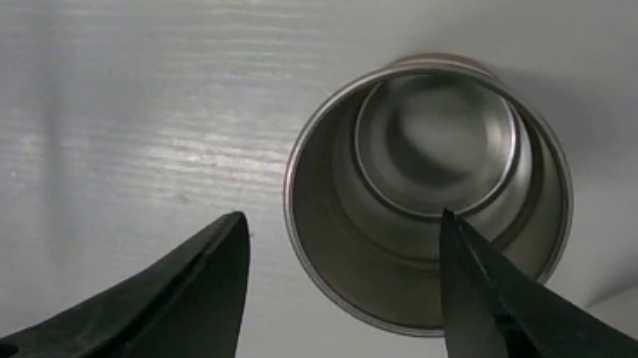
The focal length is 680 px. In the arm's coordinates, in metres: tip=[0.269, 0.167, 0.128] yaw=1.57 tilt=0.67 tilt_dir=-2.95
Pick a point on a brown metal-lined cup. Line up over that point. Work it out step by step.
Brown metal-lined cup: at (429, 161)
Where the gripper would land: (399, 131)
Gap right in the image: about 0.012 m
Gap up in the image: about -0.012 m
Image right, in the arm's axes = (cos(yaw), sin(yaw)) = (cos(1.57), sin(1.57)) = (0.001, 1.000)
Image up, in the arm's axes = (-sin(yaw), cos(yaw)) = (-1.000, 0.001)
Move = gap right * image right + gap up * image up = 0.012 * (0.001, 1.000) + (-0.012) * (-1.000, 0.001) = (0.012, 0.012) m
Goal = tip + move = (0.269, 0.167) + (0.012, 0.012) = (0.281, 0.179) m
Length of the move = sqrt(0.012^2 + 0.012^2) = 0.017 m
Lined up before moving (within 0.02 m)? 0.017 < 0.02, so yes
